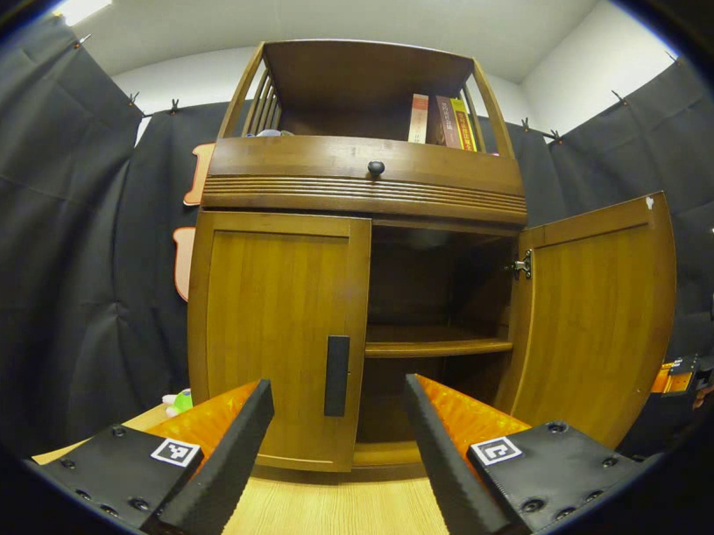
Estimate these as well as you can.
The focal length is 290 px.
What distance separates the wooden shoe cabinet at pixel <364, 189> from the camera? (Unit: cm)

41.2 cm, roughly.

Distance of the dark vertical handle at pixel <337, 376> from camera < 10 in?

No

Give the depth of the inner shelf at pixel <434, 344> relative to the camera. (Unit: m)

I'd say 0.453 m.

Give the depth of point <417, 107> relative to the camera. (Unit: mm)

597 mm, roughly.

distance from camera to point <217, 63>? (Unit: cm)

The camera is 122.3 cm from point <217, 63>.

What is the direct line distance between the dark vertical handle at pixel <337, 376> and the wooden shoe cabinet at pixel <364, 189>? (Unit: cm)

Estimated: 31.7 cm.

